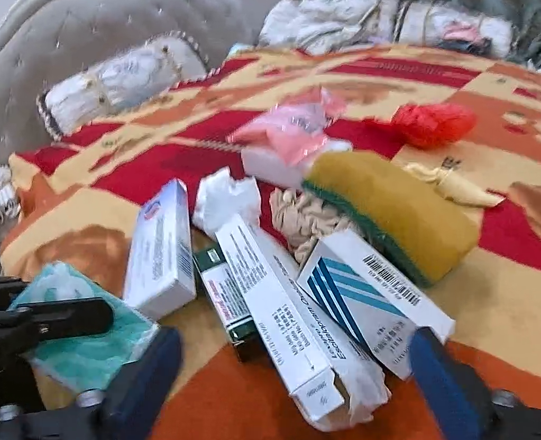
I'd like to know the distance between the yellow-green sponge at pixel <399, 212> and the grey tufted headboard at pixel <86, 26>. 133.7 cm
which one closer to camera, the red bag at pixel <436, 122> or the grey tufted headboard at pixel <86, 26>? The red bag
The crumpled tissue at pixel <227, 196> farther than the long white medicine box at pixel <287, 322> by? 7.7 cm
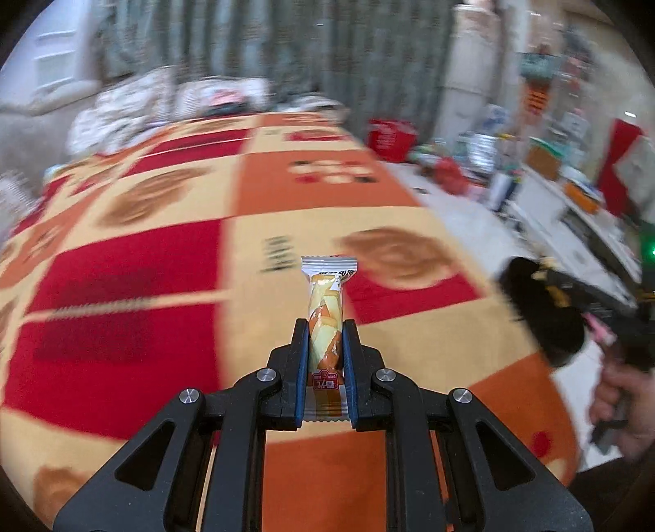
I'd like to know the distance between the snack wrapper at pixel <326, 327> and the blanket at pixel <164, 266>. 21.6 cm
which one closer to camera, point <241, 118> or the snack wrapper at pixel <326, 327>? The snack wrapper at pixel <326, 327>
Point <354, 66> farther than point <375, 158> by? 104.6 cm
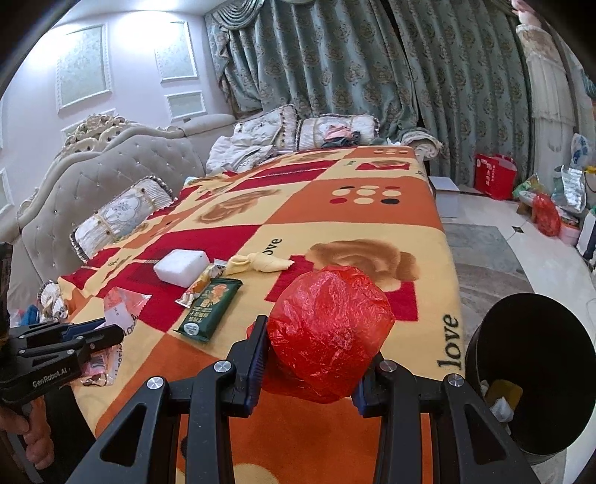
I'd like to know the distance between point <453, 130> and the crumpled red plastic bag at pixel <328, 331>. 221.2 cm
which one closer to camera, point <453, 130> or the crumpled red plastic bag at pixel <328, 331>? The crumpled red plastic bag at pixel <328, 331>
